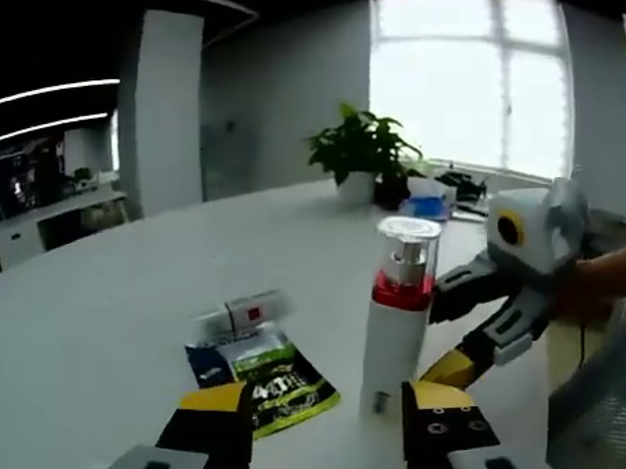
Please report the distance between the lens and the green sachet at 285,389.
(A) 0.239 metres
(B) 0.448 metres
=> A
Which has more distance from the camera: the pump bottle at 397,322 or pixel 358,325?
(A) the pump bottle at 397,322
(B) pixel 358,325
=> B
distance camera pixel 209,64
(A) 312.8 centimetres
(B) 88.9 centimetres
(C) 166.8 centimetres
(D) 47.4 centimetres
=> A
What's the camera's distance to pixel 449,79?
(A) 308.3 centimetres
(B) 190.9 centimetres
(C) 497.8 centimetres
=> B
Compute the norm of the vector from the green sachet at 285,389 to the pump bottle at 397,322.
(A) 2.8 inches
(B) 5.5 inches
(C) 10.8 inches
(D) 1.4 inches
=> B
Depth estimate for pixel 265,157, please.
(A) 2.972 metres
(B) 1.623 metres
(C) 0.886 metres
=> A
